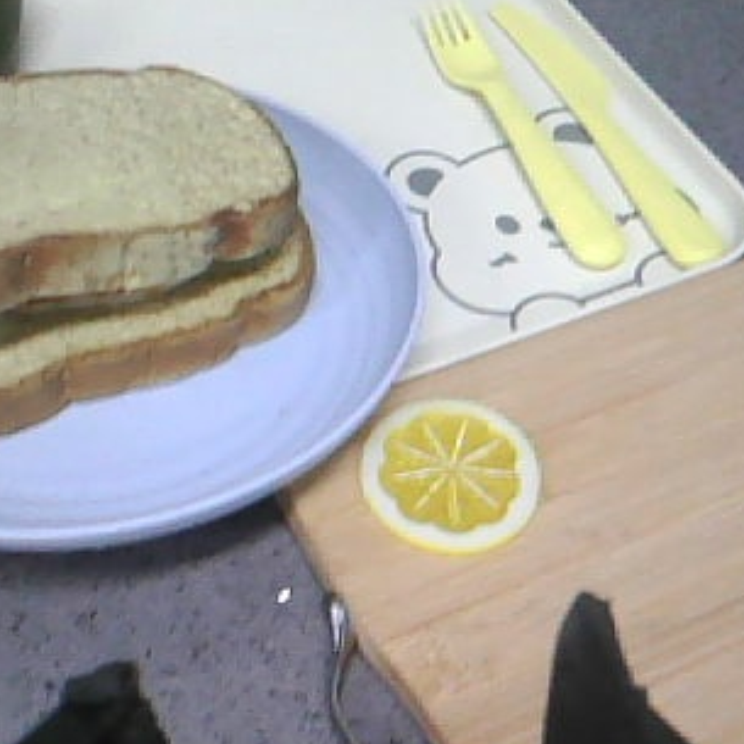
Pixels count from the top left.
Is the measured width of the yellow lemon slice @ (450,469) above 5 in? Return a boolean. false
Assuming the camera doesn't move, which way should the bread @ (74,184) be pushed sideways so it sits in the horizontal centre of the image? right
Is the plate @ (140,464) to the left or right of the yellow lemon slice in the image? left
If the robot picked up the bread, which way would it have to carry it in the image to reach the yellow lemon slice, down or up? down
